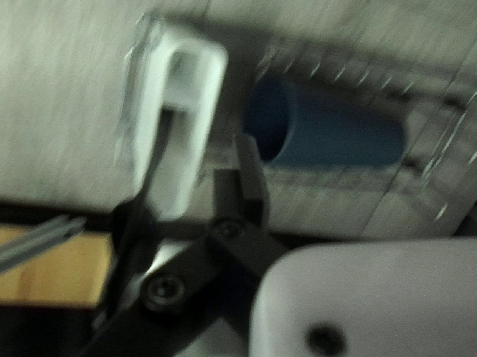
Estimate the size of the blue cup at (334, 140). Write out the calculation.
Physical size ≈ 15.9 cm
Endpoints: (245, 108), (395, 162)
Size in pixels = √((395 - 245)² + (162 - 108)²) = 159 px
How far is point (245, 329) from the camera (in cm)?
10.4
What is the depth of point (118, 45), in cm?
37.8
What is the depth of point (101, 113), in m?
0.407
